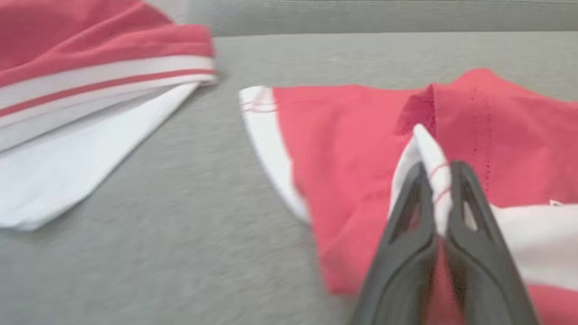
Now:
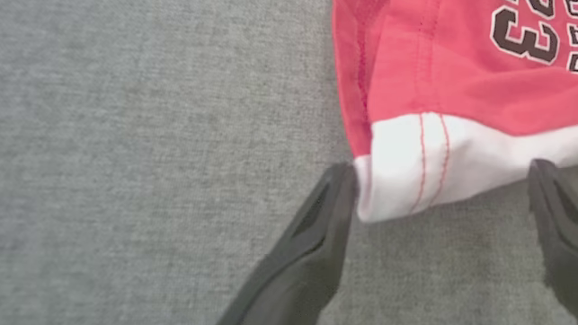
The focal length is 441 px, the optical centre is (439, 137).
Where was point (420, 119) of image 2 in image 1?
moved
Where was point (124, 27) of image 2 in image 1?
out of view
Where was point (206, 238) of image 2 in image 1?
out of view
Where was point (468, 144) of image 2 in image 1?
moved
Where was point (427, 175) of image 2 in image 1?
moved
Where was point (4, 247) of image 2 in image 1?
out of view
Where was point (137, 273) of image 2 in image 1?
out of view
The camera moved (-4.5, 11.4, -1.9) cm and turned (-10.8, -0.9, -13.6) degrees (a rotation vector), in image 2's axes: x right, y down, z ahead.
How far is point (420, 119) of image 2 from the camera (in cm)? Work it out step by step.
Same point in image 1: it moved, so can't triangulate
Depth by eye ≈ 11.0 cm
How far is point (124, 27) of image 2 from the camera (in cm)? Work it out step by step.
Same point in image 1: out of view, so can't triangulate
Depth by eye ≈ 12.5 cm
